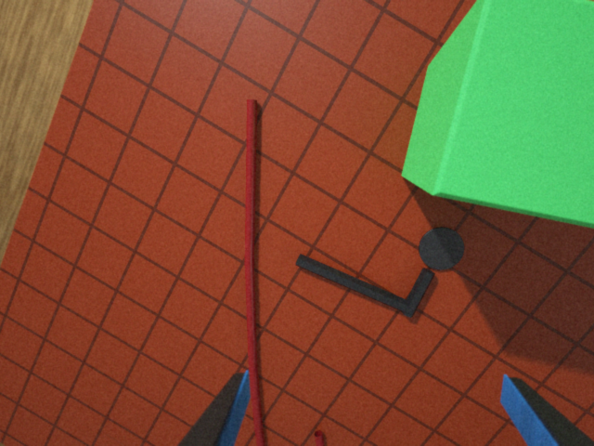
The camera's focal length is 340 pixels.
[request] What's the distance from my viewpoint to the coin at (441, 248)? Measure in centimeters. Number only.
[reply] 17.4
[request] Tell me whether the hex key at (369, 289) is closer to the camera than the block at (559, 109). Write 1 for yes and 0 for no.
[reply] 0
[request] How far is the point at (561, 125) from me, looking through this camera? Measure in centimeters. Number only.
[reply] 8.2
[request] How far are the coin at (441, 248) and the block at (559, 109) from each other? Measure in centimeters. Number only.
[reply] 10.3
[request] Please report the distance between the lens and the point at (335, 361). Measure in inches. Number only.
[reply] 7.9
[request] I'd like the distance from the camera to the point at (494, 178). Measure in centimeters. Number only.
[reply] 8.8
